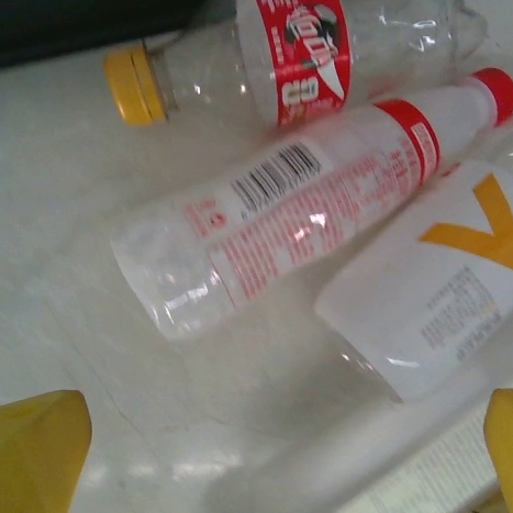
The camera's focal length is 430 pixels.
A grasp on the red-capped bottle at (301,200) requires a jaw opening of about 2.0 inches.
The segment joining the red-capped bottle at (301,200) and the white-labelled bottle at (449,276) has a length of 2.6 inches.
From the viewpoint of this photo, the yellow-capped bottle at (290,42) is 6.3 inches away.
